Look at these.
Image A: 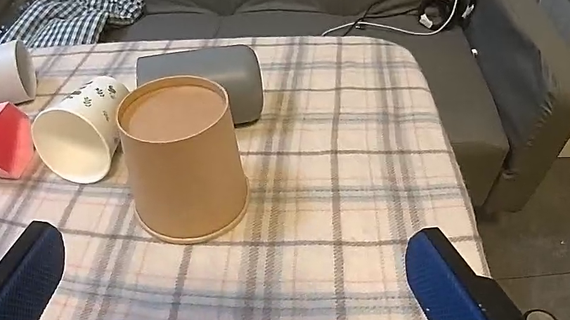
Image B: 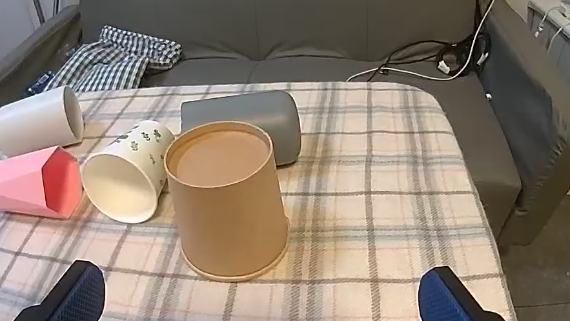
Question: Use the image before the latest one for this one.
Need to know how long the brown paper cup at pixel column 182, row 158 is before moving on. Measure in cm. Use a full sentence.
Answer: Physically, the brown paper cup at pixel column 182, row 158 is about 11.8 centimetres in length.

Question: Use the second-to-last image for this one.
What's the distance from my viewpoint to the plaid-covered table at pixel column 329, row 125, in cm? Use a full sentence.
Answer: Looking through the camera, the plaid-covered table at pixel column 329, row 125 is about 38.2 centimetres away.

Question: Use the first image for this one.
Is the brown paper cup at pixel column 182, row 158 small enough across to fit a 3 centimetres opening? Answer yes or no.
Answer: no

